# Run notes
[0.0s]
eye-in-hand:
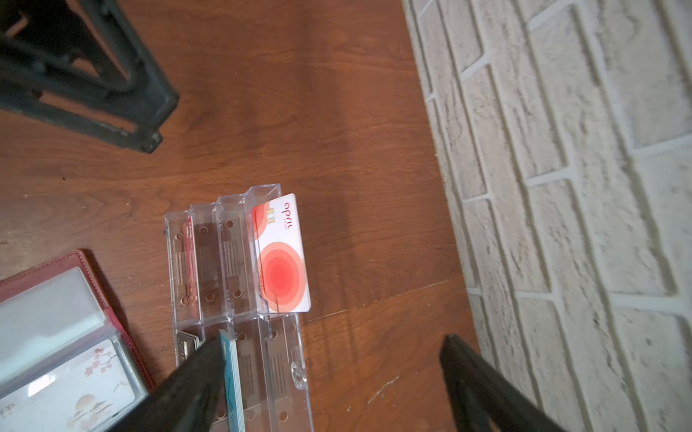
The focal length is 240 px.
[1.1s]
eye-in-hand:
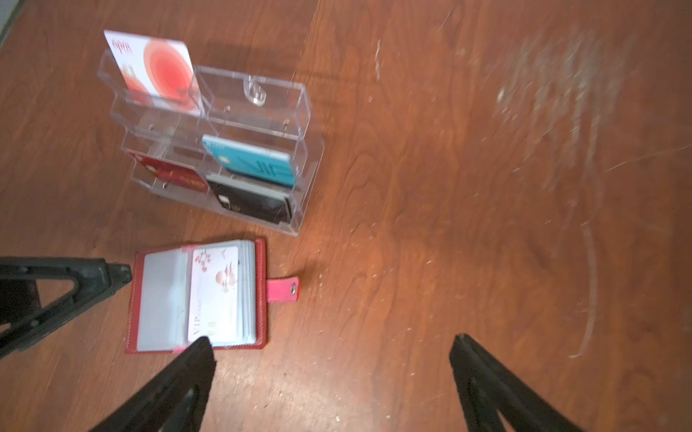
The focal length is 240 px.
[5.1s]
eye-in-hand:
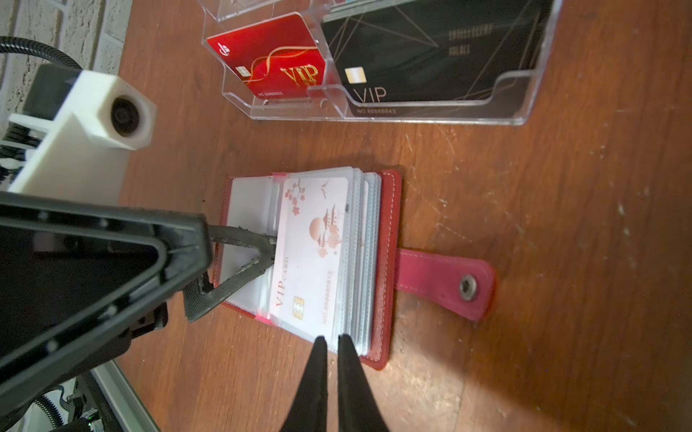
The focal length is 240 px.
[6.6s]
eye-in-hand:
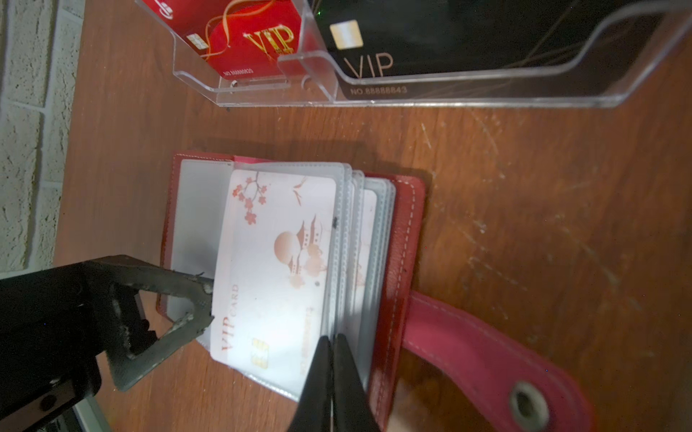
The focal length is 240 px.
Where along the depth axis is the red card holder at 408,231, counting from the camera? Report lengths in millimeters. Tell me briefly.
Looks like 93mm.
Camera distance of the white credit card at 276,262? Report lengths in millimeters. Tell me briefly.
103mm from the camera.
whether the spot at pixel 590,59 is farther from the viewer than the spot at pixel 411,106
No
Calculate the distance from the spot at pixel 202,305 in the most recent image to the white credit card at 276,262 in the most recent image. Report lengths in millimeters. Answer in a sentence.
The distance is about 47mm.
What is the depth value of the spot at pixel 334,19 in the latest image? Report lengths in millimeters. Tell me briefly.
85mm from the camera.
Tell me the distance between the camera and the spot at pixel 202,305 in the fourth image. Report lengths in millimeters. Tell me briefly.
Somewhere near 116mm.
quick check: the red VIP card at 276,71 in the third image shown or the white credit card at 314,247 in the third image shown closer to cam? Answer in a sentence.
Pretty sure it's the white credit card.
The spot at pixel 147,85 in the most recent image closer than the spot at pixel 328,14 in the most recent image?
No
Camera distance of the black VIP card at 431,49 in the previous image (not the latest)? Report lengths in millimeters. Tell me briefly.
Roughly 105mm from the viewpoint.
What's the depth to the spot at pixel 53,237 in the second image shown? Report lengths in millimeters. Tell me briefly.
Depth: 314mm.
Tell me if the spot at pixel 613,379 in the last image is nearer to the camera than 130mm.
Yes
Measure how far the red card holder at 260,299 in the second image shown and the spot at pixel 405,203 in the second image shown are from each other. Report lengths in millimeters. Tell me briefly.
179mm or so.
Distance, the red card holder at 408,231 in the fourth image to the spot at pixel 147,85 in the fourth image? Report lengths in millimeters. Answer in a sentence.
My estimate is 281mm.
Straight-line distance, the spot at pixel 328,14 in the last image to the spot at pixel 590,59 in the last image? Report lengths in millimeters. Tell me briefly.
Somewhere around 77mm.
